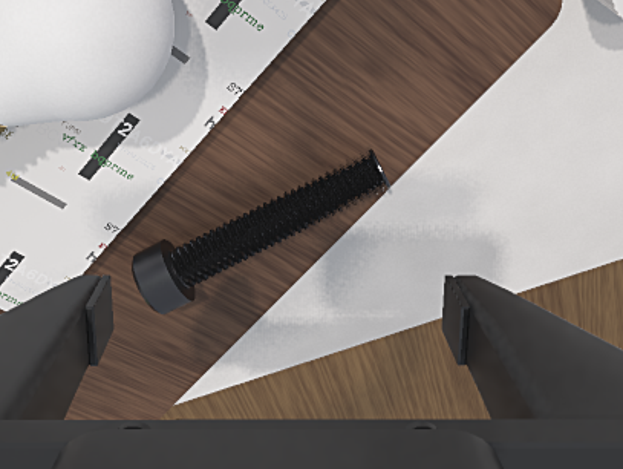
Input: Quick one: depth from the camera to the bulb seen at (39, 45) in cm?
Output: I'd say 18.9 cm.
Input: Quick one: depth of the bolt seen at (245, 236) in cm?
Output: I'd say 28.6 cm.
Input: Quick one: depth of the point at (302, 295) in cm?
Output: I'd say 33.2 cm.
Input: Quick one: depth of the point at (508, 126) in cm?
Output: I'd say 30.3 cm.
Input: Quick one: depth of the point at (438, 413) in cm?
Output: I'd say 161.3 cm.
